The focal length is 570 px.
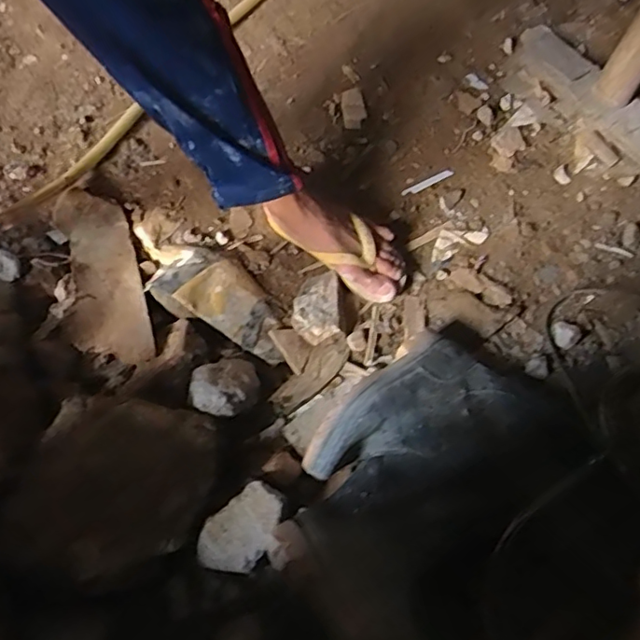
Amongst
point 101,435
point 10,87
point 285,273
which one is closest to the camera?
point 101,435

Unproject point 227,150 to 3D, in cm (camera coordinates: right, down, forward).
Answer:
(-11.4, -20.7, 69.3)

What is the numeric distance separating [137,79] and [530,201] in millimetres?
637

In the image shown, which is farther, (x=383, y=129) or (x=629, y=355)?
(x=383, y=129)

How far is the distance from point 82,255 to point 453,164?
61.8 centimetres

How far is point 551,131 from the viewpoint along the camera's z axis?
3.262ft

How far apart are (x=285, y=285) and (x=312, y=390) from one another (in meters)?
0.172

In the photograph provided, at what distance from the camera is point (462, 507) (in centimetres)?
66.8

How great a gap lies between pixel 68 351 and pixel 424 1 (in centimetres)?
93.8

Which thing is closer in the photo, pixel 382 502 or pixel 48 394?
pixel 382 502

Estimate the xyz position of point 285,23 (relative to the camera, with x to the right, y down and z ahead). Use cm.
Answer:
(-6.7, -56.4, 107.7)

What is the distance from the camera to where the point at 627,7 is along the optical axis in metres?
1.187

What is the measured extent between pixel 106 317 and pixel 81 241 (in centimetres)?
14.0

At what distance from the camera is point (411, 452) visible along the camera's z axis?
0.698 m

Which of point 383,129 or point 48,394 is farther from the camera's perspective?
point 383,129

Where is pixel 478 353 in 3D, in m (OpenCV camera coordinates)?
(0.225, 0.047, 0.805)

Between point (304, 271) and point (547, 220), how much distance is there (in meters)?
0.405

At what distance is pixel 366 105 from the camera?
101.3 cm

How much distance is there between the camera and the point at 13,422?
2.251 feet

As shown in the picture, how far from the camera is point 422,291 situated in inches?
33.09

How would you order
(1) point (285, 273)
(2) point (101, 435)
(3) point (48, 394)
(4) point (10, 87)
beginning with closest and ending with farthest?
(2) point (101, 435) < (3) point (48, 394) < (1) point (285, 273) < (4) point (10, 87)

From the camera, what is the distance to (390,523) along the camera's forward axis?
64.6cm

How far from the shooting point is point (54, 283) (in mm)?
817
